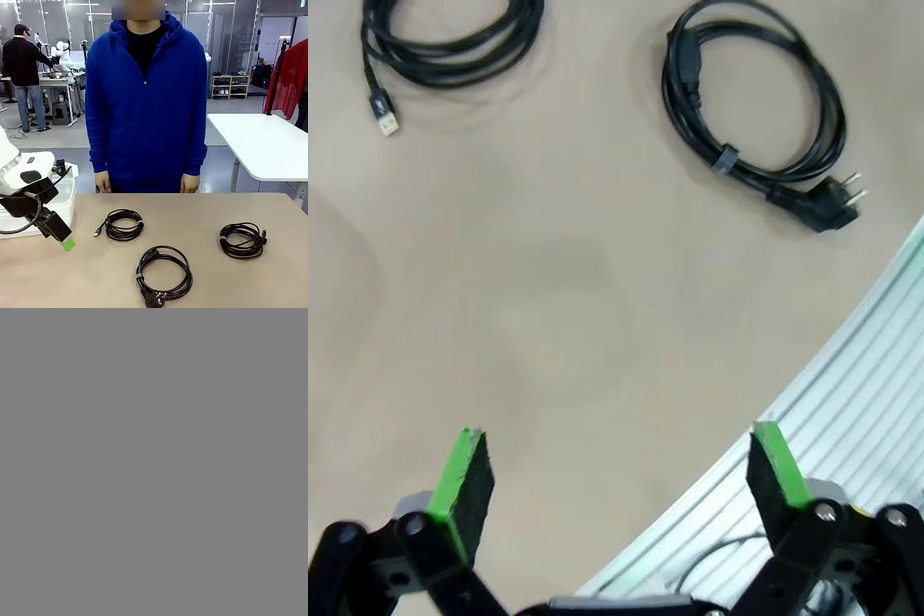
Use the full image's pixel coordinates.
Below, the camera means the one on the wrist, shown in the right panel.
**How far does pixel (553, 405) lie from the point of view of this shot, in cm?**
30.5

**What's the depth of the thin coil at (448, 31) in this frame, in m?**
0.278

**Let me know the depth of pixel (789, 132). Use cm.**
32.5

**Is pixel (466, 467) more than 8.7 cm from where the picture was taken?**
yes

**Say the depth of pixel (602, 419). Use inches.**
12.2

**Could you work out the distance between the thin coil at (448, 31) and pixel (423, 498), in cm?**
31.0

